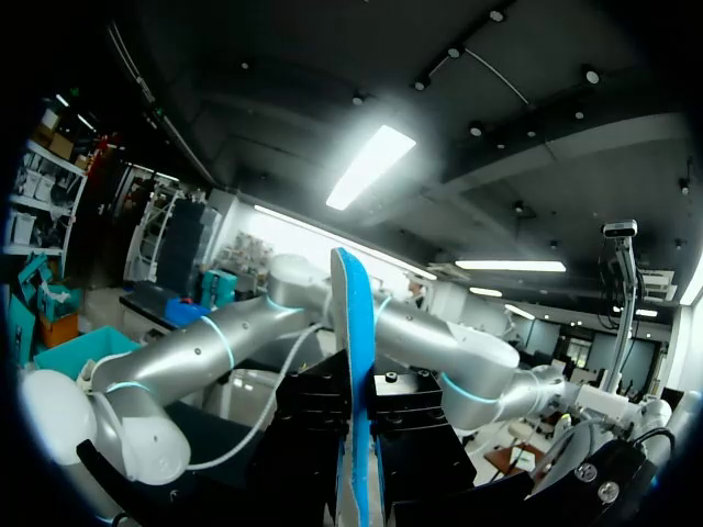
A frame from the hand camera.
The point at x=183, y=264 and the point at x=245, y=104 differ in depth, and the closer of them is the point at x=183, y=264.
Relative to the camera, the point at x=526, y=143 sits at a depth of 4.3 ft.
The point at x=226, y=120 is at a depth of 8.6 ft.
